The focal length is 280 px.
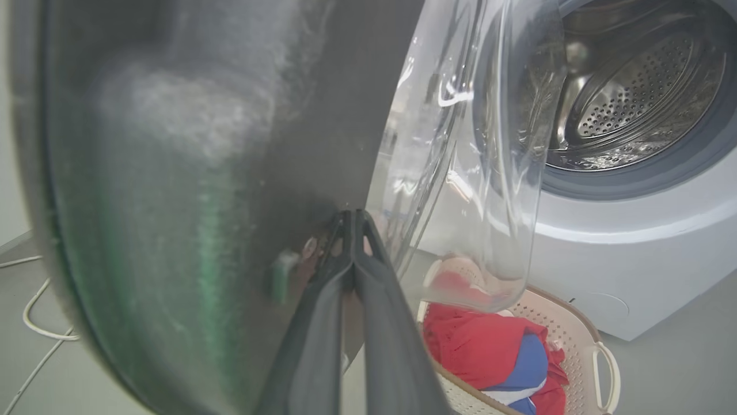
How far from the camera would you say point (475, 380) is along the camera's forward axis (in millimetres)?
452

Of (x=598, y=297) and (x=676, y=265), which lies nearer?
(x=676, y=265)

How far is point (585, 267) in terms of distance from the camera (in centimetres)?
53.9

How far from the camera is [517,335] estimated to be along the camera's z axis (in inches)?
18.92

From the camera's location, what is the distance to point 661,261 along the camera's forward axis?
469 mm

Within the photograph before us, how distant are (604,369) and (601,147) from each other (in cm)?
55.0

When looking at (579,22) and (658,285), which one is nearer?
(658,285)

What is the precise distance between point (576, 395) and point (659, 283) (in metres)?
0.258

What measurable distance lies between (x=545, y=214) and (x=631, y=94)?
448 millimetres

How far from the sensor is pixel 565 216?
517 millimetres

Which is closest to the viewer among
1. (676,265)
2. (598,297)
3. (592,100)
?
(676,265)

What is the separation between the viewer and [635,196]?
44.9cm

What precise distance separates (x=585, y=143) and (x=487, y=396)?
71.9 centimetres

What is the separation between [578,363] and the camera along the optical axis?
486mm

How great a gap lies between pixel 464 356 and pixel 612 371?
0.718ft

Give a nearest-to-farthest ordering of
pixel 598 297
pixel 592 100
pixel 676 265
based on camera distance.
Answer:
pixel 676 265 → pixel 598 297 → pixel 592 100

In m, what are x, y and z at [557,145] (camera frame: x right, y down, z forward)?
(0.544, -0.154, 0.798)

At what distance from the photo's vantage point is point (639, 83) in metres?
0.652

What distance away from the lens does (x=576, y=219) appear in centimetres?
51.1

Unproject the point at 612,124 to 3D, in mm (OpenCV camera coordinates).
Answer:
(646, -197, 723)

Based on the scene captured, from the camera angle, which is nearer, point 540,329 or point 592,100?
point 540,329

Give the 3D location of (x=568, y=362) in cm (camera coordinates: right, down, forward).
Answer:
(37.4, 30.3, 50.9)

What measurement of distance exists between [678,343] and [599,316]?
0.894 ft
